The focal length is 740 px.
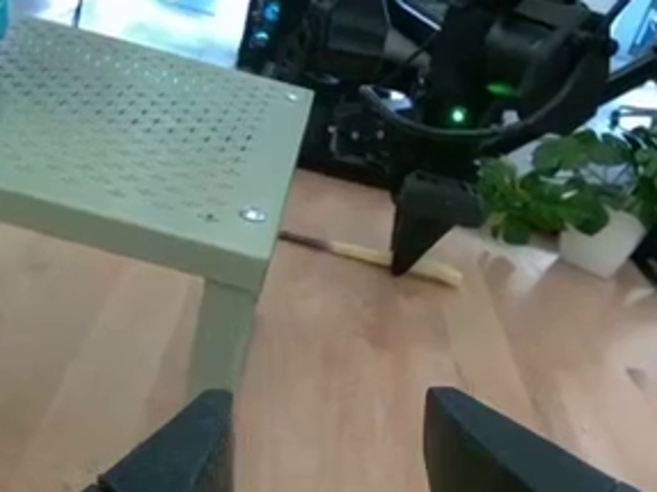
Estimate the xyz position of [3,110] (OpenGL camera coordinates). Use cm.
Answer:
(-12.5, 5.2, -27.7)

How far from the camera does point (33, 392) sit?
1.182 feet

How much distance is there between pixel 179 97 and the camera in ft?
1.132

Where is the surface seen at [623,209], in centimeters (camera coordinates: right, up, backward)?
(26.0, 3.1, -68.8)

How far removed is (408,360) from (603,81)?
0.221 m

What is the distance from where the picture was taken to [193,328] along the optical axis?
1.485 feet

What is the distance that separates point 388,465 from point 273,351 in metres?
0.107

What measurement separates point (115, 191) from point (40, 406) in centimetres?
16.7

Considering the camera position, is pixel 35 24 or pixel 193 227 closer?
pixel 193 227

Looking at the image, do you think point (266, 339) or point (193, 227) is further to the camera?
point (266, 339)

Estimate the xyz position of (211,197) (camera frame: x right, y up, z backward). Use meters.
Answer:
(-0.041, 0.016, -0.255)

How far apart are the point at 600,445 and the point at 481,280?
7.85 inches

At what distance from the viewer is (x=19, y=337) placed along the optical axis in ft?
1.294

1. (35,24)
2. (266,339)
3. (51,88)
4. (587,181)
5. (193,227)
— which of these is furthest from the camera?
(587,181)

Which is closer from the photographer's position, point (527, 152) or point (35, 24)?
point (35, 24)

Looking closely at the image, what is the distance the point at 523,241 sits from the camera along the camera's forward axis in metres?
0.721

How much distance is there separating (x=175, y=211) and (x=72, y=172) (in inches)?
1.51

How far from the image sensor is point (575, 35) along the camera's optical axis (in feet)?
1.588

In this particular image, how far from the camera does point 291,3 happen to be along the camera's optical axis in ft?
3.705

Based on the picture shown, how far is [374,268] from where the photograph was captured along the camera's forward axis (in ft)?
1.969

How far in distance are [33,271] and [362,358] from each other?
218 millimetres

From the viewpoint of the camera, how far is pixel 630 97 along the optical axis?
0.769 metres

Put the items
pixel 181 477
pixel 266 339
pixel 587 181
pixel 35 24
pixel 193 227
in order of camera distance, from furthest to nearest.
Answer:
pixel 587 181
pixel 266 339
pixel 35 24
pixel 193 227
pixel 181 477
